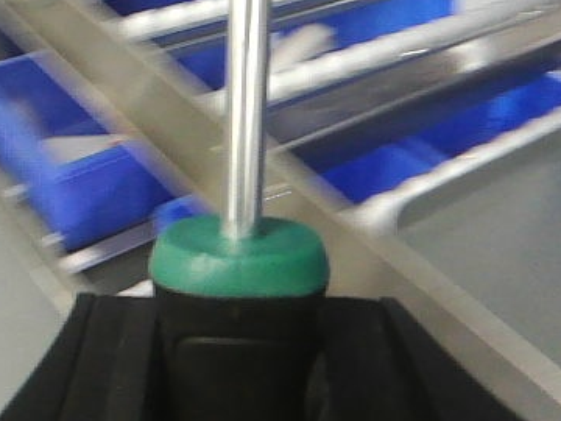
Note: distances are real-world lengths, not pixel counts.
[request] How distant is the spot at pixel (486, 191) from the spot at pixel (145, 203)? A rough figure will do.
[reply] 75 centimetres
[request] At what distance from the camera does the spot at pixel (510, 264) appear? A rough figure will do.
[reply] 50 centimetres
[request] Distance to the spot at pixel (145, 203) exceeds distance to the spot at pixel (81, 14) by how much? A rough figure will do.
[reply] 58 centimetres
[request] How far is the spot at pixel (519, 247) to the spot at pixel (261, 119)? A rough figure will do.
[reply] 43 centimetres
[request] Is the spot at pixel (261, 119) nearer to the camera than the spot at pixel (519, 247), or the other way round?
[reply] the spot at pixel (261, 119)
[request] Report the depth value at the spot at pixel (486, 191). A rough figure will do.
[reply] 56 centimetres
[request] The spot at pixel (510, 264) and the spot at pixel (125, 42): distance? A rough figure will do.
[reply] 33 centimetres
